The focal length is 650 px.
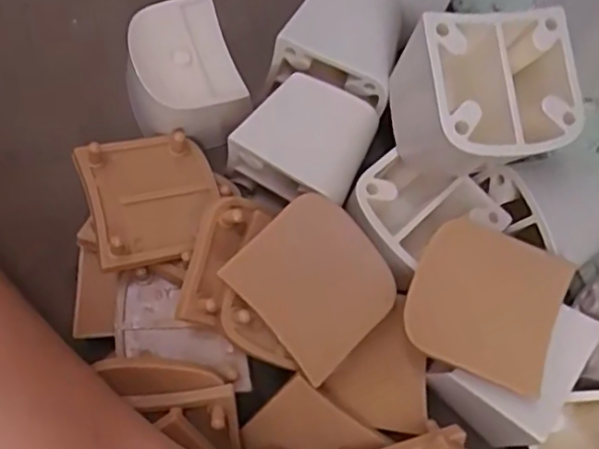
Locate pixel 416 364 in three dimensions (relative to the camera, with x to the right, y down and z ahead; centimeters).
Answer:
(4.4, 5.3, 24.6)

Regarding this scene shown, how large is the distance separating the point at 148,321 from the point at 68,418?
3.13 inches

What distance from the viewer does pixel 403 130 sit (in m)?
0.251

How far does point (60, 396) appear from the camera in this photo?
17.0 cm

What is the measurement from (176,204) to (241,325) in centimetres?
5.5

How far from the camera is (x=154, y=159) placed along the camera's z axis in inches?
9.99

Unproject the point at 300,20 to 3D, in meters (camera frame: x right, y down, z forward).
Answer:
(0.000, -0.076, 0.246)

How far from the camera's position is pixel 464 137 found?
8.44 inches

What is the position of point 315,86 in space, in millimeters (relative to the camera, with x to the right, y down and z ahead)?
(6, -51, 242)

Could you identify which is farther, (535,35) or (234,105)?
(234,105)

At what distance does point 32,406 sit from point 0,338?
2.4 centimetres

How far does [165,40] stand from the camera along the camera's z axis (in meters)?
0.250

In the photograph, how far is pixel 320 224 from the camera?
229 mm

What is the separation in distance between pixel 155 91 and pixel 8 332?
0.107m

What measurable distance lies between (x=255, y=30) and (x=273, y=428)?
177 mm

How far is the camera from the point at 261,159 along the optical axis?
238mm

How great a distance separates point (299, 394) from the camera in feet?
0.759

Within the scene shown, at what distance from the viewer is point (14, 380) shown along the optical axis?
0.549ft

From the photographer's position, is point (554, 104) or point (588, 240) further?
point (588, 240)

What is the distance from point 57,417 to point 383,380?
12.3 centimetres
